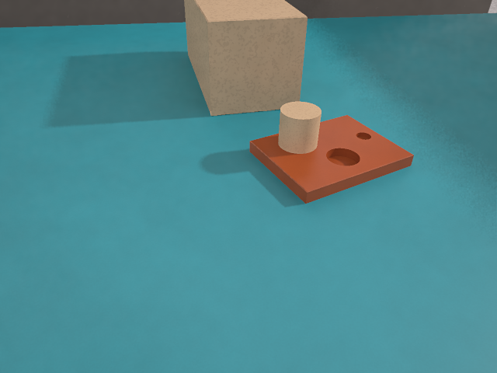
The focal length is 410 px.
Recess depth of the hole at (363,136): 0.3 centimetres
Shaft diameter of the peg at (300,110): 2.7 centimetres
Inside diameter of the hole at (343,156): 2.2 centimetres
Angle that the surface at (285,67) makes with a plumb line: 0 degrees
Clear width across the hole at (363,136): 1.1 centimetres
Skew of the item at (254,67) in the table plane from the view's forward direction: 14 degrees
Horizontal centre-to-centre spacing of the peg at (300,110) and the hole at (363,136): 5.0 centimetres
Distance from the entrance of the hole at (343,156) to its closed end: 0.6 centimetres
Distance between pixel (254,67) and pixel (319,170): 11.1 centimetres
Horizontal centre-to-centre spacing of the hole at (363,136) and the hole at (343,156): 3.5 centimetres
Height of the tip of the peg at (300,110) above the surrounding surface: 2.5 centimetres
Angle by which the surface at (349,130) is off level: 0 degrees
